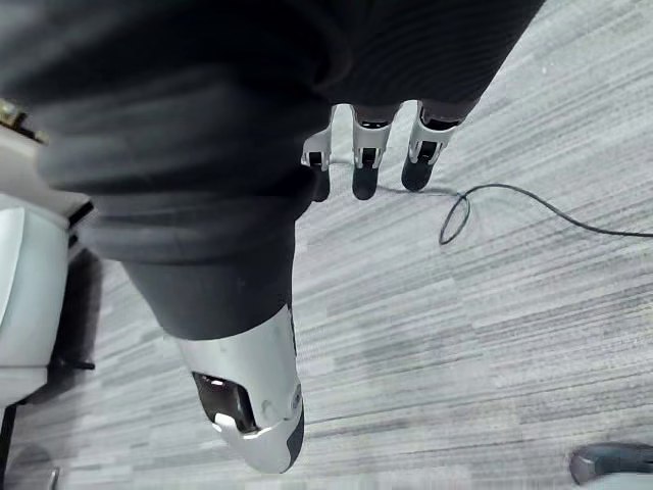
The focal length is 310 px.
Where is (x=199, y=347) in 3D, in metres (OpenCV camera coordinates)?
(-0.026, 0.020, 0.066)

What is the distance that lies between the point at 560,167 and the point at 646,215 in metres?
0.142

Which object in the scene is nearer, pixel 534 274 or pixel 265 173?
pixel 265 173

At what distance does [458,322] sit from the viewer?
0.547 metres

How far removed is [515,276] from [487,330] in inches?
4.08

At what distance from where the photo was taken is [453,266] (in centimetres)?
58.0

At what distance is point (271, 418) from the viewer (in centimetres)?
7.9

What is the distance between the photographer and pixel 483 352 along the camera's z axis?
516mm

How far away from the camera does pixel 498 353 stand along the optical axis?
19.87 inches

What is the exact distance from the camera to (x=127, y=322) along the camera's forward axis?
1.162 metres

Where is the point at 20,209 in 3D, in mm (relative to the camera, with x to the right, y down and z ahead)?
(-1237, -187, 1260)

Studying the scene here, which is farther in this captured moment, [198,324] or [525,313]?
[525,313]

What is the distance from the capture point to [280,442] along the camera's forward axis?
83 millimetres

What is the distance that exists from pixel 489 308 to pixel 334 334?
305 mm

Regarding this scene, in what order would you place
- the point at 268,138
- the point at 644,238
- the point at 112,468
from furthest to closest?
1. the point at 112,468
2. the point at 644,238
3. the point at 268,138

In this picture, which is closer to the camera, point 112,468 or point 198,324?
point 198,324

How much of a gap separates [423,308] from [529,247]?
20.5 centimetres

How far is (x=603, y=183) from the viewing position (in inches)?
19.43

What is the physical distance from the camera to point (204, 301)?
6.0 centimetres

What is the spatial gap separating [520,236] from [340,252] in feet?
1.161

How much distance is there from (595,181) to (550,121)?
139 mm

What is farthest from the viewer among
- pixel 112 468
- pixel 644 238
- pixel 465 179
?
pixel 112 468

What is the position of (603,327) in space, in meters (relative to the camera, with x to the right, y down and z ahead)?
(0.419, 0.107, 0.446)
